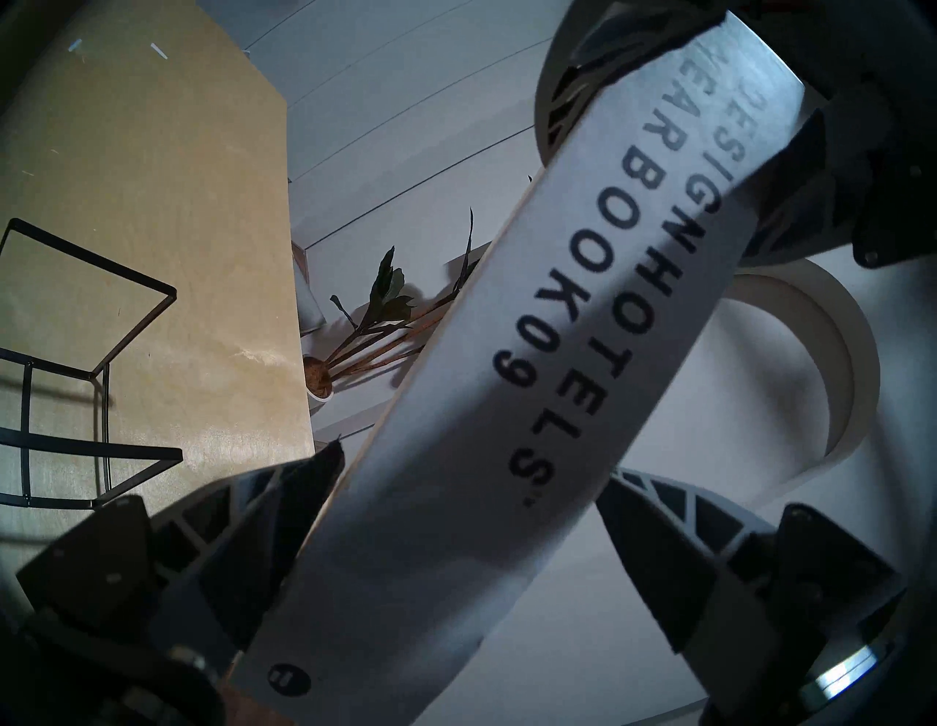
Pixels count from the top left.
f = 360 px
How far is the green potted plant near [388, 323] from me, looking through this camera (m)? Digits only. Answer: 1.375
